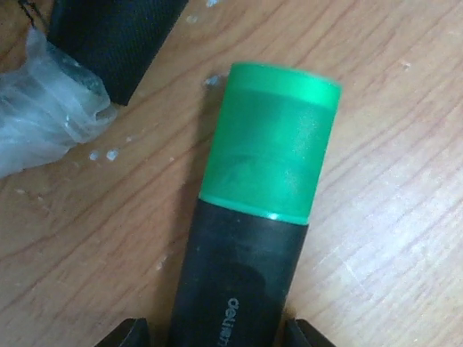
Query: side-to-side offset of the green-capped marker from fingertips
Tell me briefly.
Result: About 1 cm right, I think.
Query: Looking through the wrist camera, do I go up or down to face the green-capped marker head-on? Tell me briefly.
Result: In the picture, up.
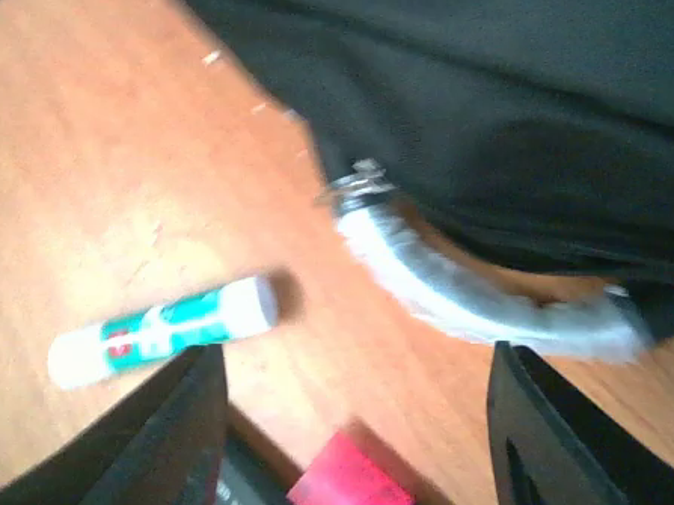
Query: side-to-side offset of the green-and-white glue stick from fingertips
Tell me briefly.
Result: About 7 cm left, I think.
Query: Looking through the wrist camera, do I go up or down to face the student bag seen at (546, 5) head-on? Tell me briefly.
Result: In the picture, up.
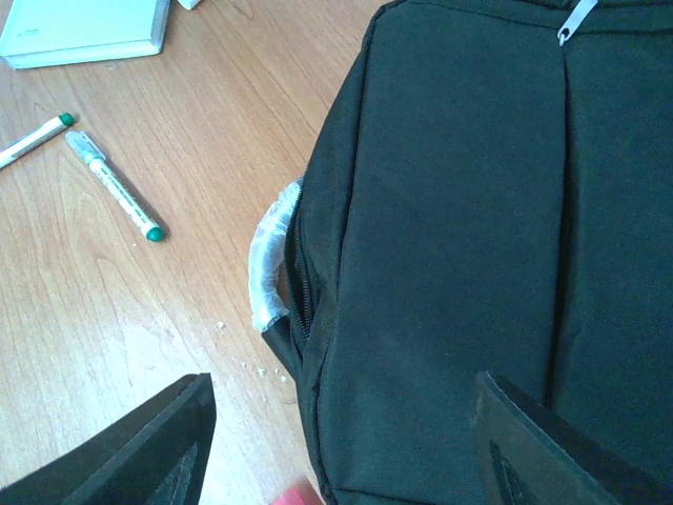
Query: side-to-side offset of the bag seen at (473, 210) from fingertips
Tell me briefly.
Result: About 6 cm right, I think.
